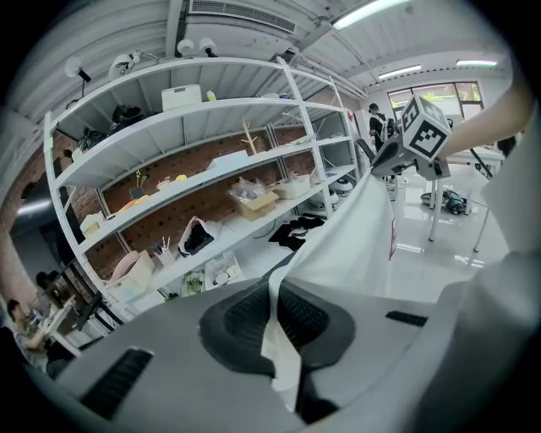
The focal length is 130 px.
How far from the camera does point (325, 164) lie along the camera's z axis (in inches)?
81.33

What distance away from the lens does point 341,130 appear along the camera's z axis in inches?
61.67

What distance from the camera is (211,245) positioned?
74.1 cm

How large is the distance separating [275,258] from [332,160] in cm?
187.0

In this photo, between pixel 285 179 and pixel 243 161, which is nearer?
pixel 243 161

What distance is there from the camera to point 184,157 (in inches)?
41.08

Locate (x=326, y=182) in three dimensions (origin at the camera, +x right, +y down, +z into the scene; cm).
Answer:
(57.0, -34.5, 122.4)

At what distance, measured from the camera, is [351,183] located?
1711 millimetres

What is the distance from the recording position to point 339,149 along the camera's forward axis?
69.74 inches

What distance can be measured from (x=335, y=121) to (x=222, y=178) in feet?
6.048

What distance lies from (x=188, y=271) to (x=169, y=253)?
0.554 ft

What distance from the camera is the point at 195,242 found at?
2.524 feet

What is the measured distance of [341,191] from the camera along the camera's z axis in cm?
170.9

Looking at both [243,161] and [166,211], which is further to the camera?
[166,211]

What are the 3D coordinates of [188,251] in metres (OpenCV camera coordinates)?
(-0.515, 0.225, 0.704)

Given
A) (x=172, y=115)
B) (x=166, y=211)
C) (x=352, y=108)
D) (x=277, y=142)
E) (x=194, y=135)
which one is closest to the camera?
(x=172, y=115)

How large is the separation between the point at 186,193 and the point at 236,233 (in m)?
0.736
